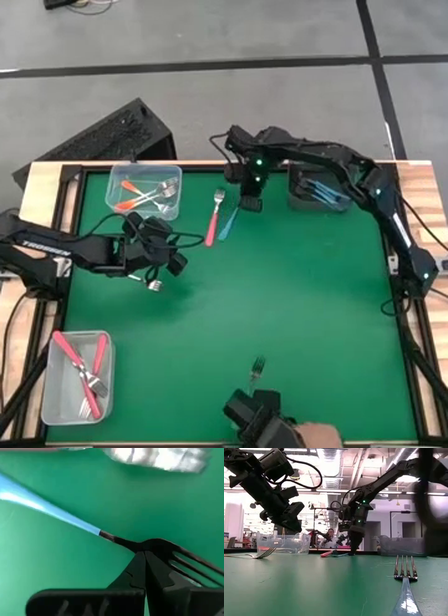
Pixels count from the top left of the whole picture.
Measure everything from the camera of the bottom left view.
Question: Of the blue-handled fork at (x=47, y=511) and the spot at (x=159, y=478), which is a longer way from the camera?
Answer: The blue-handled fork at (x=47, y=511)

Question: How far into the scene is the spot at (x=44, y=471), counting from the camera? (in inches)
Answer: Approximately 4.4 in

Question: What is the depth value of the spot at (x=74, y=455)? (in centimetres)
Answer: Approximately 10.4 cm

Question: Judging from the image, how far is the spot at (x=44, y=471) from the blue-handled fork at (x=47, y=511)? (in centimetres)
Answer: Approximately 2.8 cm

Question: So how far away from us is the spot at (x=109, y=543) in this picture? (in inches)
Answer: Approximately 4.3 in

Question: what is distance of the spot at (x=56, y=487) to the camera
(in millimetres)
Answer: Approximately 111 mm

